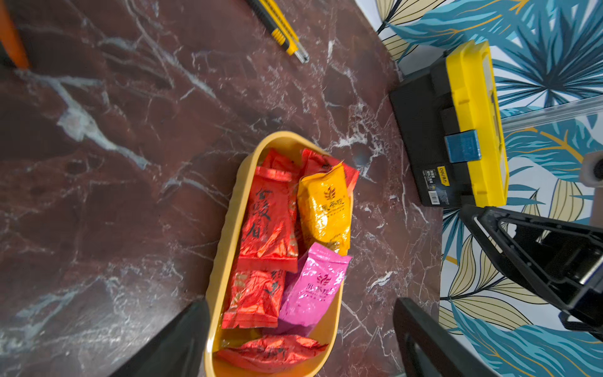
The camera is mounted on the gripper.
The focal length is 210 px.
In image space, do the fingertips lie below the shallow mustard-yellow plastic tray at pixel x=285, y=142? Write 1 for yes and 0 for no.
1.

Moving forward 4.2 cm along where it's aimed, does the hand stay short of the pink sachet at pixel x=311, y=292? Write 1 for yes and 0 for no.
1

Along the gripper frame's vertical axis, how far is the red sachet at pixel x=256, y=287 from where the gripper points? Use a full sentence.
The TCP, moving up or down in the gripper frame to center on the red sachet at pixel x=256, y=287, needs to go 7.7 cm down.

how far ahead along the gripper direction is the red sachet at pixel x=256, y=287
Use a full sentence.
For the fingertips to be even with the red sachet at pixel x=256, y=287, the arm must advance 7.3 cm.

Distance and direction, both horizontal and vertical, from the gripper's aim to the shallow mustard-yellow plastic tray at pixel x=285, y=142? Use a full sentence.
The sideways and vertical offset from the gripper's axis to the shallow mustard-yellow plastic tray at pixel x=285, y=142 is 1.6 cm left and 2.2 cm up.

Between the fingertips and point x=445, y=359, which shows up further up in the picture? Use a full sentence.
The fingertips are further up in the picture.

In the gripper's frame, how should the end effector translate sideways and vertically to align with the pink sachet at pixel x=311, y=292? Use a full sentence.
The in-plane displacement from the gripper axis to the pink sachet at pixel x=311, y=292 amounts to 1.1 cm right and 10.0 cm down.

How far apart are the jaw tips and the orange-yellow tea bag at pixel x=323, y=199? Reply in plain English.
Distance from the fingertips to the orange-yellow tea bag at pixel x=323, y=199: 12.9 cm.

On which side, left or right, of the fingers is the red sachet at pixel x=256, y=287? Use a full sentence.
The lateral correction needed for the red sachet at pixel x=256, y=287 is to the left.

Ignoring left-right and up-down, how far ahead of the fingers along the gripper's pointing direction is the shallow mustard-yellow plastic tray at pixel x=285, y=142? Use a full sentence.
For the fingertips to be even with the shallow mustard-yellow plastic tray at pixel x=285, y=142, the arm must advance 17.8 cm.

